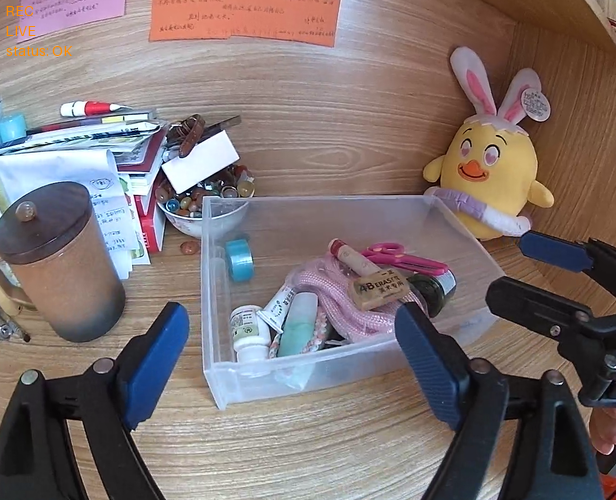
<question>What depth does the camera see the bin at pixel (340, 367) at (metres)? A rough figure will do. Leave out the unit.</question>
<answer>0.18</answer>
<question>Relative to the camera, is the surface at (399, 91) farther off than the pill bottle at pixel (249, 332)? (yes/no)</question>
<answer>Yes.</answer>
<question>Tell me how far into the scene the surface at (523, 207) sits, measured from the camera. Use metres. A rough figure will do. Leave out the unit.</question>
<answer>0.35</answer>
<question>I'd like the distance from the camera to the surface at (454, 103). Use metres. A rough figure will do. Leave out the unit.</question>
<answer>0.37</answer>
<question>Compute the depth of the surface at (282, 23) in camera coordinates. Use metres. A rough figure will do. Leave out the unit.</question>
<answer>0.24</answer>
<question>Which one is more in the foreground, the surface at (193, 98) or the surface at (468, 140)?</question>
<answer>surface at (193, 98)</answer>
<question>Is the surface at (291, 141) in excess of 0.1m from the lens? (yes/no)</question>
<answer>Yes.</answer>
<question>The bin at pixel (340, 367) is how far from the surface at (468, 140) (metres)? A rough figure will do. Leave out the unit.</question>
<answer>0.34</answer>
